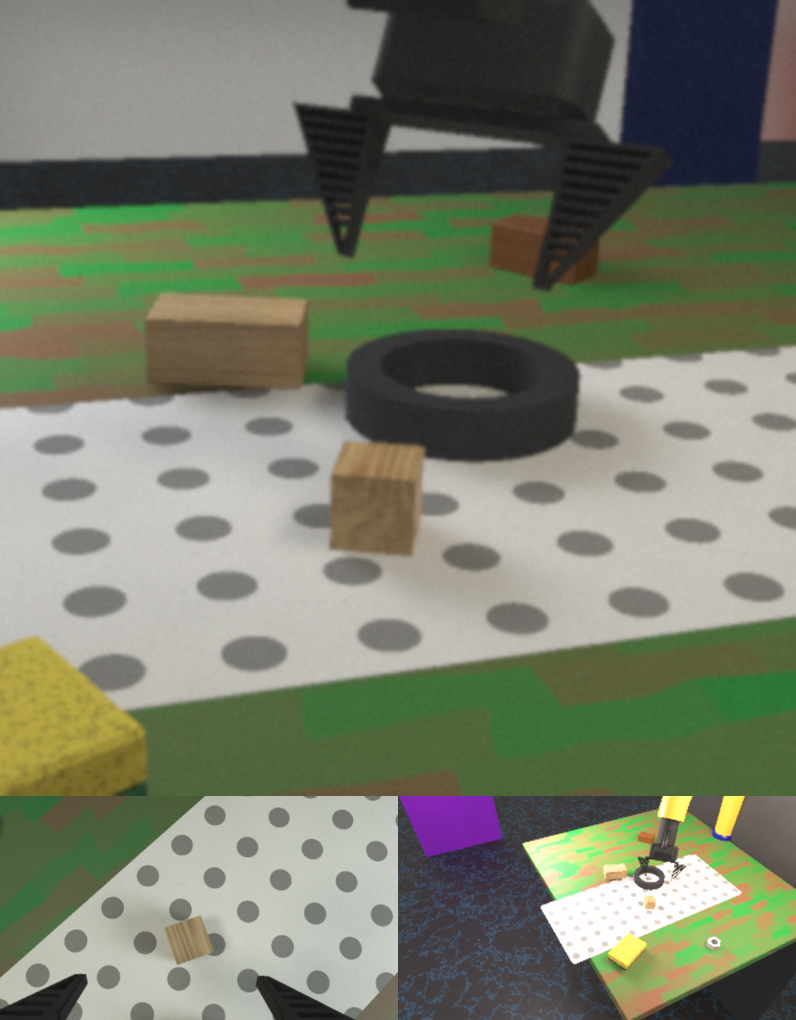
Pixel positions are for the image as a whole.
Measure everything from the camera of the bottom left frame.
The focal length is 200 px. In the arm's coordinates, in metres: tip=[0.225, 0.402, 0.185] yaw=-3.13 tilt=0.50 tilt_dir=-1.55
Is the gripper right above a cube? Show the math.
Cube: at (188, 940)
Where the gripper would land: (173, 962)
Gap right in the picture: about 0.012 m
Gap up in the picture: about 0.020 m
Picture right, in the arm's axes = (cos(yaw), sin(yaw)) = (cos(-3.13), sin(-3.13)) = (-1.000, -0.012)
Picture up, in the arm's axes = (-sin(yaw), cos(yaw)) = (0.012, -1.000)
Move = gap right * picture right + gap up * picture up = 0.012 * (-1.000, -0.012) + 0.020 * (0.012, -1.000) = (-0.012, -0.020) m
Goal = tip + move = (0.225, 0.402) + (-0.012, -0.020) = (0.213, 0.382) m
Distance to move = sqrt((-0.012)^2 + (-0.020)^2) = 0.023 m
Lined up (within 0.02 m)? 0.023 >= 0.02, so no
